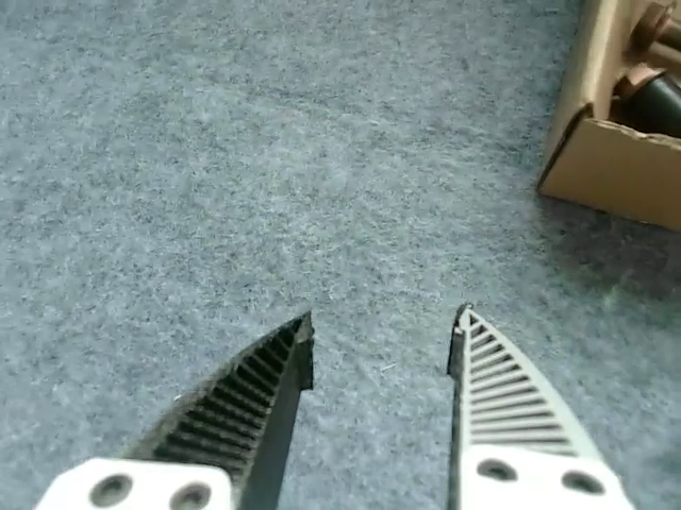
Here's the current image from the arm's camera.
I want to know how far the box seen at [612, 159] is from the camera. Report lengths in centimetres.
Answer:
15.4 centimetres
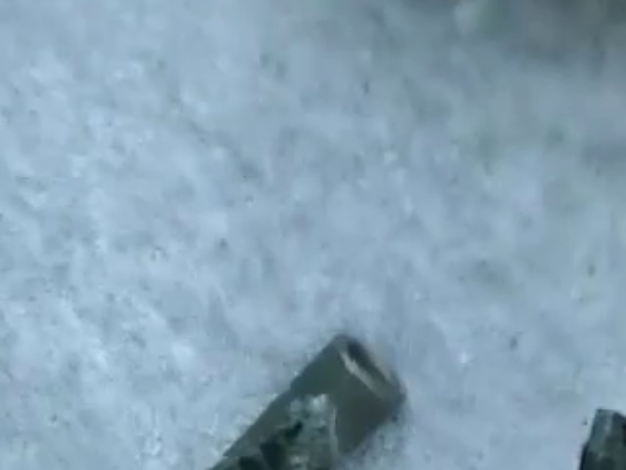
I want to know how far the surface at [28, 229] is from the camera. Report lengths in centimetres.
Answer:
21.1 centimetres
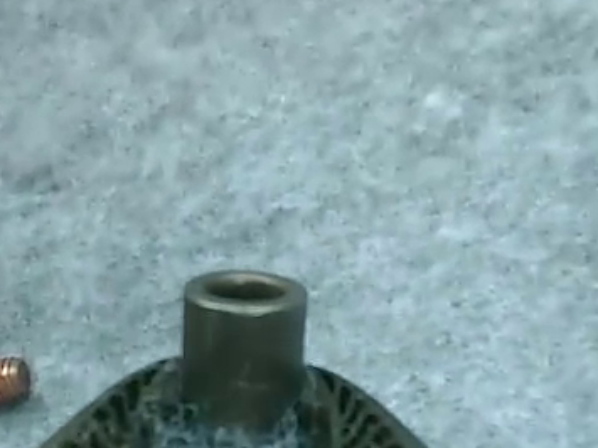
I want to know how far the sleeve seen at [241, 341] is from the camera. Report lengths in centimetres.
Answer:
10.2 centimetres
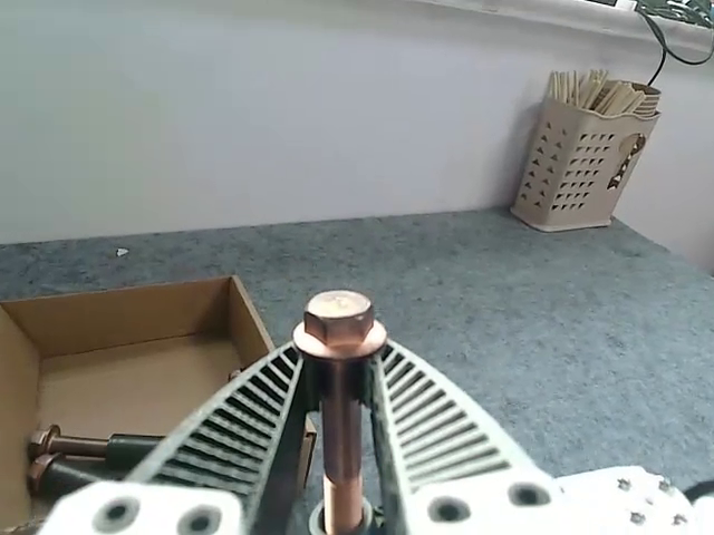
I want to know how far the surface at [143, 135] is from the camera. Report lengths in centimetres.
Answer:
43.3 centimetres
